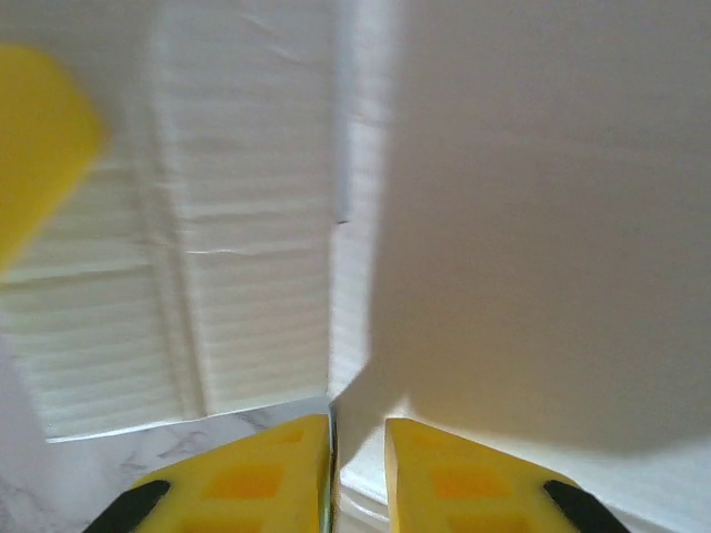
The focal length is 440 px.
> Estimate the real-world distance between point (141,462) and point (221,501). Answer in mm. Don't use digits.
one hundred fifty millimetres
> Let me know the depth of point (72,478). Answer in mm. Don't use digits.
two hundred six millimetres
> Please determine how far apart point (530,468) and point (286,476) are. Answer in mm. Don't use digits.
thirty-eight millimetres
> is point (426,463) more distant from the lens than point (141,462)
Return a boolean.
false
> Work out how far point (530,468) is from the camera's viewpoint. Answer in mm. Don't use digits.
sixty-eight millimetres
> If you measured from the camera, would point (60,511) or point (286,476) be closer?
point (286,476)
